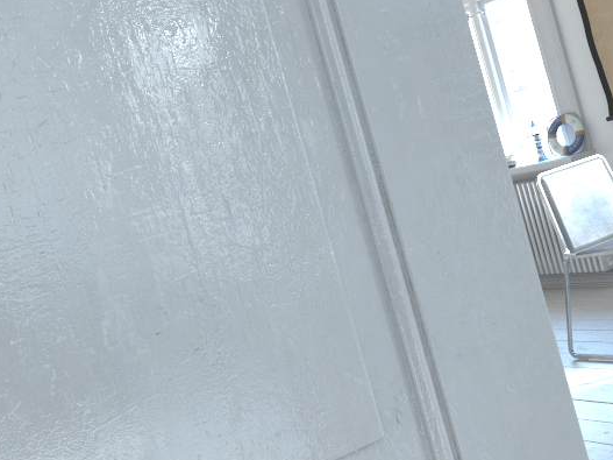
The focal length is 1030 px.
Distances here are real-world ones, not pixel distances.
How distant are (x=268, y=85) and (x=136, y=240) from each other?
0.50 feet

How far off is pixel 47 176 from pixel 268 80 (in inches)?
7.0

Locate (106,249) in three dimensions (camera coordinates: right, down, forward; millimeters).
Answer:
(-131, 13, 673)

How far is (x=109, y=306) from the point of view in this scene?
0.67 m

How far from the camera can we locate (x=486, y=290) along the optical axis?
0.83 m

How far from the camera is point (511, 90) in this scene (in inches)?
243

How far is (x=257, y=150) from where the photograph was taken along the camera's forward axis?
0.73 metres

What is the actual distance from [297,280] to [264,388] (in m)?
0.08

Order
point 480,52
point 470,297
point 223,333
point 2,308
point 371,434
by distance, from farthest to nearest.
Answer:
point 480,52, point 470,297, point 371,434, point 223,333, point 2,308

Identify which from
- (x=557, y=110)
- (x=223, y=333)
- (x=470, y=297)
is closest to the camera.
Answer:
(x=223, y=333)

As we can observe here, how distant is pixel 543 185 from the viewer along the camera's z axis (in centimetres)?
443

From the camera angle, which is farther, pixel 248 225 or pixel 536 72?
pixel 536 72

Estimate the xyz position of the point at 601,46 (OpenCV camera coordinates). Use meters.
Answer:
(1.52, -0.94, 5.29)

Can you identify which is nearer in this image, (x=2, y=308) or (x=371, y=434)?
(x=2, y=308)

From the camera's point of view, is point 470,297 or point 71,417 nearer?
point 71,417

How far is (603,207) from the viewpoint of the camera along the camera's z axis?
452 cm

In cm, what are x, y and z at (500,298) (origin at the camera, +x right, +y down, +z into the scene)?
(16, 5, 83)

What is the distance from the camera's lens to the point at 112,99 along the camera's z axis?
68cm

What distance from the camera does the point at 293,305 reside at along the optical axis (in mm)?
739

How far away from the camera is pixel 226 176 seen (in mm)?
720

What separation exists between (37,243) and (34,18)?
15cm

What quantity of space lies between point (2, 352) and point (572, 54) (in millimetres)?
5254

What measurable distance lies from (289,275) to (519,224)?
218mm
